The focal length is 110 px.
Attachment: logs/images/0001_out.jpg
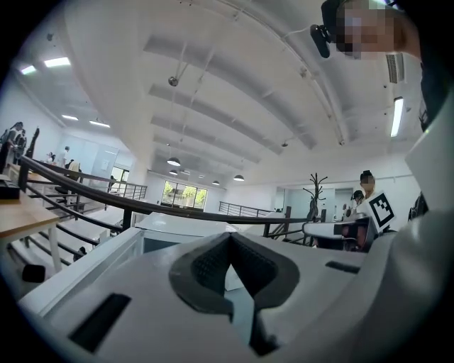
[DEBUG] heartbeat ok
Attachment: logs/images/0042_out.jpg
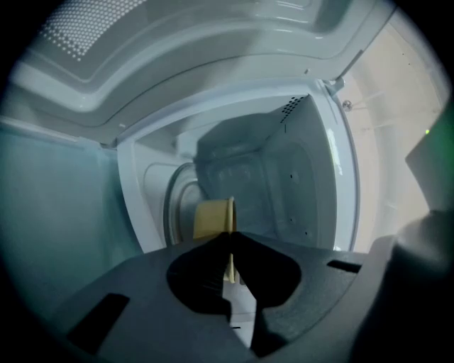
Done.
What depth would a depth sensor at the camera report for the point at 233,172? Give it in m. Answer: 0.33 m, roughly.
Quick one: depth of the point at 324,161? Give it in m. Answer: It's roughly 0.08 m from the lens.
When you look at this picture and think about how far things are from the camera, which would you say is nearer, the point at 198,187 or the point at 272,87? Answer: Pretty sure it's the point at 272,87.
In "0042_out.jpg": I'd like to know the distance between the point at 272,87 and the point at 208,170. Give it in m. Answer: My estimate is 0.28 m.
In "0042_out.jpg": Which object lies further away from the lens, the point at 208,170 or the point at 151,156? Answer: The point at 208,170 lies farther out.
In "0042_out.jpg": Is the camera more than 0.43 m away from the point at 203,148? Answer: No
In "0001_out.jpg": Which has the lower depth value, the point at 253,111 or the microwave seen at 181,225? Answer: The microwave seen at 181,225.
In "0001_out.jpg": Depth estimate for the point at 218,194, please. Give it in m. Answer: 6.30 m from the camera.
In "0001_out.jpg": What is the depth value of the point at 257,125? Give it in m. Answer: Approximately 3.43 m.
